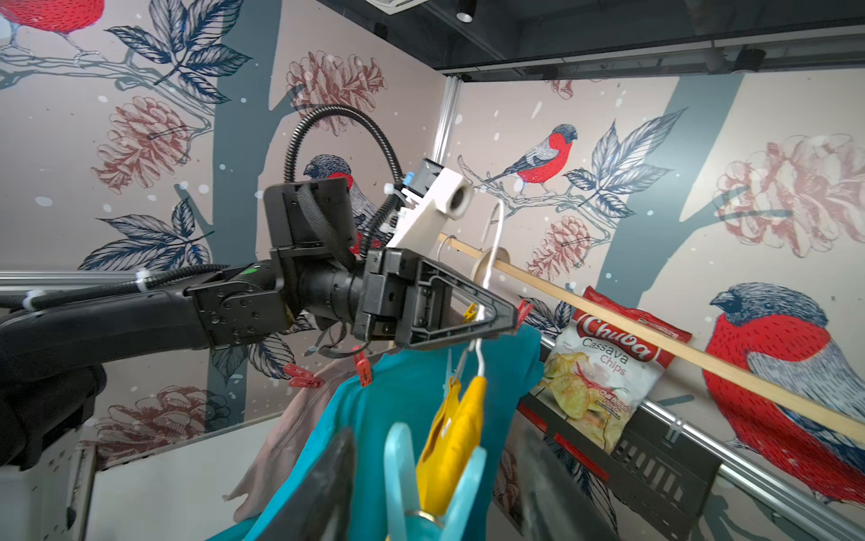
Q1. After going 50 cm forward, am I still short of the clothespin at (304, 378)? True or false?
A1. False.

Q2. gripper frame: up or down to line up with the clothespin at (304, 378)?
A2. Down.

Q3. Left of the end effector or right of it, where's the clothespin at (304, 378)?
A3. left

